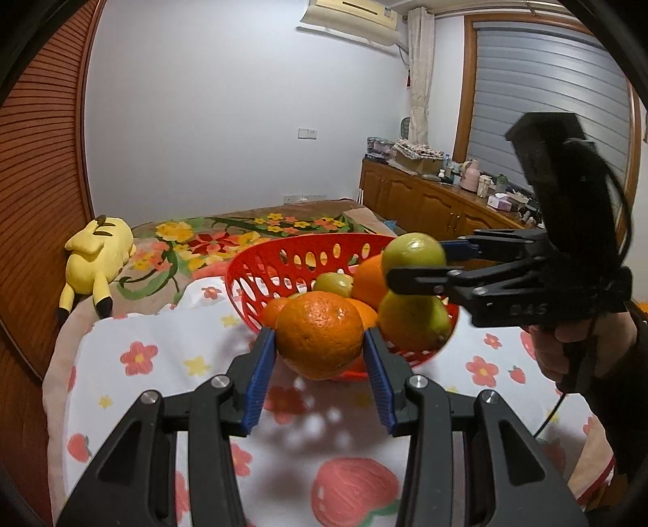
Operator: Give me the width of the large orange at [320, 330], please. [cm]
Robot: about 4.1 centimetres
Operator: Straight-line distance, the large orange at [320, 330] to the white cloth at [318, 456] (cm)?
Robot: about 15.6 centimetres
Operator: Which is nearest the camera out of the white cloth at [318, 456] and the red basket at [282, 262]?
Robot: the white cloth
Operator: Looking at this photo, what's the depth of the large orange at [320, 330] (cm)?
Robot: about 10.8 centimetres
